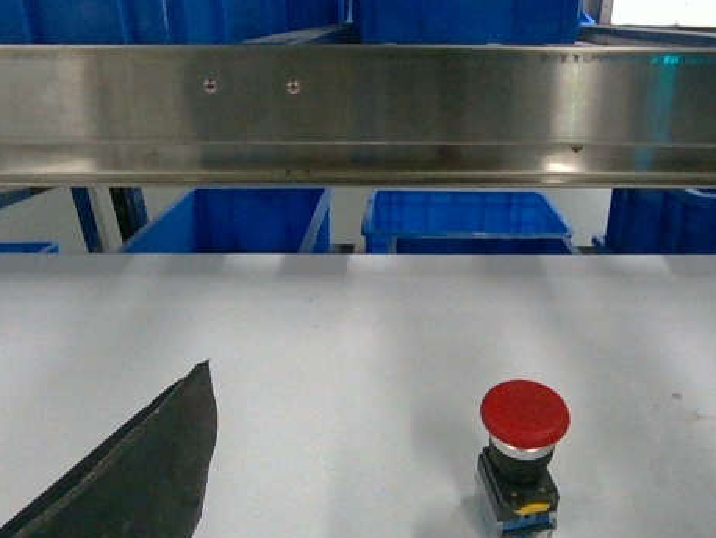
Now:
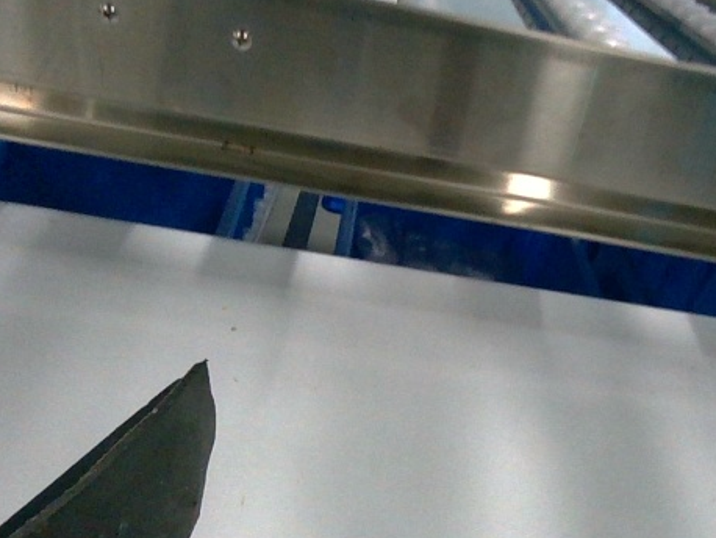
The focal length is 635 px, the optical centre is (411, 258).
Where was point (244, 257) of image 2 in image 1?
[310, 262]
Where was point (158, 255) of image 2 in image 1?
[249, 269]
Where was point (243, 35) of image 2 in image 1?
[293, 83]
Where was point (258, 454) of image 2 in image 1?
[342, 365]
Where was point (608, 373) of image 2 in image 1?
[600, 295]
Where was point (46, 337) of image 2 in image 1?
[180, 320]
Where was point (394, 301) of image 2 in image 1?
[426, 273]
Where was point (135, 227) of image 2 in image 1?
[229, 256]
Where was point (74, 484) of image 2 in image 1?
on the gripper
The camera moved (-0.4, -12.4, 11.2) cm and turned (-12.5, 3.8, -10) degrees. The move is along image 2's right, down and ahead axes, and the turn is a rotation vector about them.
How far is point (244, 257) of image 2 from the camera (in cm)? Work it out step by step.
Match in image 1: (310, 262)
Lens distortion: small
Without the rotation = (310, 262) rotated by (12.5, -3.8, 10) degrees = (276, 99)
Disparity in y = 99 - 257 = -158 px
Pixels from centre = 99 - 258 = -159 px
Depth = (focal length * move down - pixels from centre * move ahead) / disparity = (635 * (-12.4) - (-159) * 11.2) / (-158) = (-7874 - (-1780.8)) / (-158) = -6093.2 / (-158) = 38.6 cm
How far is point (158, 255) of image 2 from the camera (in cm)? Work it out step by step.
Match in image 1: (249, 269)
Lens distortion: small
Without the rotation = (249, 269) rotated by (12.5, -3.8, 10) degrees = (212, 94)
Disparity in y = 94 - 255 = -161 px
Pixels from centre = 94 - 258 = -164 px
Depth = (focal length * move down - pixels from centre * move ahead) / disparity = (635 * (-12.4) - (-164) * 11.2) / (-161) = (-7874 - (-1836.8)) / (-161) = -6037.2 / (-161) = 37.5 cm
